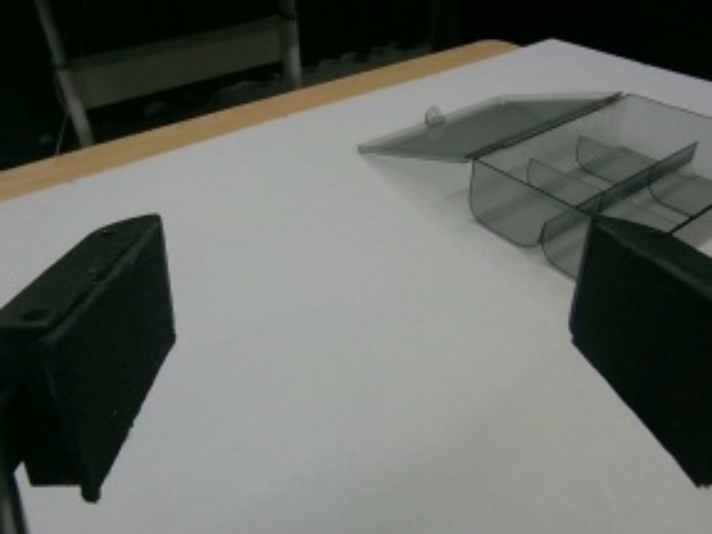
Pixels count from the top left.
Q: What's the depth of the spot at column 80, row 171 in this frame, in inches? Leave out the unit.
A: 18.4
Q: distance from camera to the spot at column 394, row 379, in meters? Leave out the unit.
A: 0.270
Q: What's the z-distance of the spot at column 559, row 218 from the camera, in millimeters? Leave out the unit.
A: 314
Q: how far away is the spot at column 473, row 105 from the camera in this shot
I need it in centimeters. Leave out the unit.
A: 54.2
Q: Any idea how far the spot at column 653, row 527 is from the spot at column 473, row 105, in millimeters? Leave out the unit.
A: 423
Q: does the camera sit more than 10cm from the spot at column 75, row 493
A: Yes
